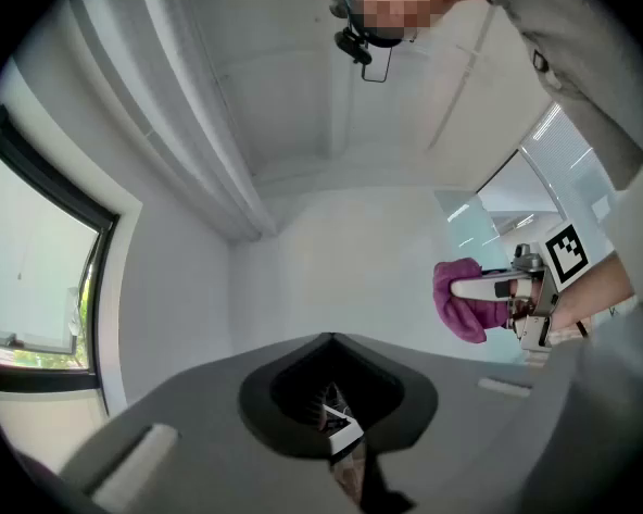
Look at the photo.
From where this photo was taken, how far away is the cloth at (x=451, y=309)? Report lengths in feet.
~0.6 feet
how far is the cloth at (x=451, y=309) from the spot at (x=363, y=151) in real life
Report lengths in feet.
~7.2 feet
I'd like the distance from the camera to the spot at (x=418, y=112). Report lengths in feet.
~4.1 feet
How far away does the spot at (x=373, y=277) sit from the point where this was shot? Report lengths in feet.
~4.6 feet
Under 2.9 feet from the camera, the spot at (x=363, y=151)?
No
